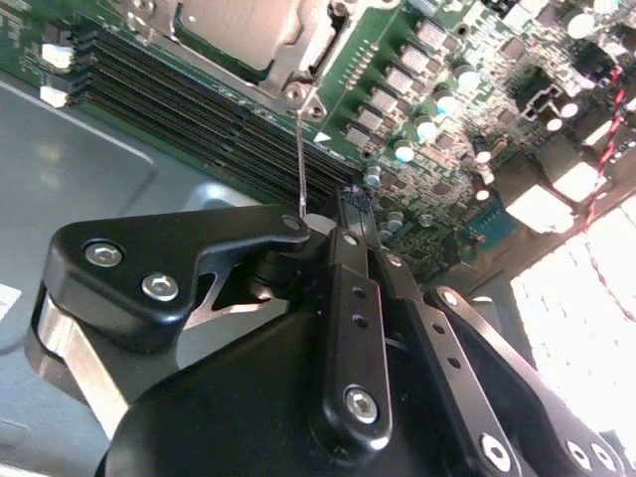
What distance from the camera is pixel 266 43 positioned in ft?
0.514

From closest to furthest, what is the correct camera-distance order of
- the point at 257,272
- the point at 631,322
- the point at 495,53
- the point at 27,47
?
1. the point at 257,272
2. the point at 631,322
3. the point at 495,53
4. the point at 27,47

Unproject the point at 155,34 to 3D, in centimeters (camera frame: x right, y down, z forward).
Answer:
(-6.8, -8.5, 16.4)

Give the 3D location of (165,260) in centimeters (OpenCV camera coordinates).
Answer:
(-3.0, 0.5, 7.8)

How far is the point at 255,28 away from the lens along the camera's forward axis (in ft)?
0.502

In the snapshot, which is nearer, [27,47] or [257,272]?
[257,272]

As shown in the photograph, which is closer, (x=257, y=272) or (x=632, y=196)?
(x=257, y=272)

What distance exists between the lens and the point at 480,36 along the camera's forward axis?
153 millimetres

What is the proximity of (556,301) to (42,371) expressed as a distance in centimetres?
17.5

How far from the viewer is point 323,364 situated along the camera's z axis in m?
0.069

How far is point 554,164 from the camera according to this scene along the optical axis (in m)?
0.167

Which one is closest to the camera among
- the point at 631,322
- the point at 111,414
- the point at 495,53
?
the point at 111,414

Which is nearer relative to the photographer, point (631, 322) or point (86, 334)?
point (86, 334)

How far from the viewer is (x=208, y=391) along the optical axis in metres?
0.061

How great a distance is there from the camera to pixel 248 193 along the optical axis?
8.62 inches

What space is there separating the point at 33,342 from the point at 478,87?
17.5cm

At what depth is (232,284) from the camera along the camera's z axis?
0.108 m

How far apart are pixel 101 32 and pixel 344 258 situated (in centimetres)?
14.8

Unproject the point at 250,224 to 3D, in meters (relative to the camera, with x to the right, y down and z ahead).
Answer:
(-0.018, -0.003, 0.105)

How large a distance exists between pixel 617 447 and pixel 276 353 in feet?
0.387

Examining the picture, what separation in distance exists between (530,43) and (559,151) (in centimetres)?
4.7

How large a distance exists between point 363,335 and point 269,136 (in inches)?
5.37

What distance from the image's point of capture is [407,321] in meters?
0.094
